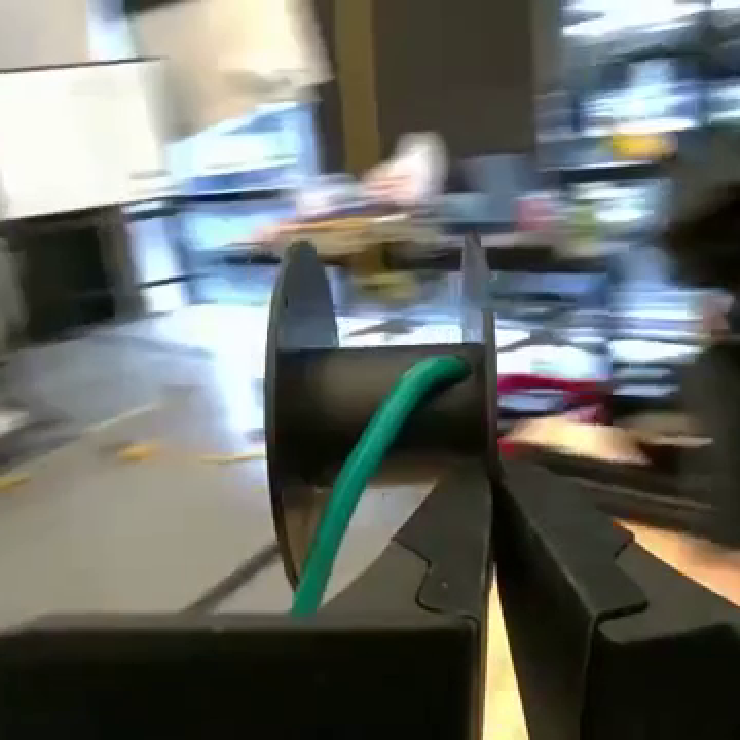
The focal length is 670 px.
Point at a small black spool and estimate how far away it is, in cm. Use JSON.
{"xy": [329, 381], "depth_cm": 12.6}
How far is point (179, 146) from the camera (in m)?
4.572
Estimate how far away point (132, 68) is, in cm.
429.0
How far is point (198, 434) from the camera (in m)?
3.046
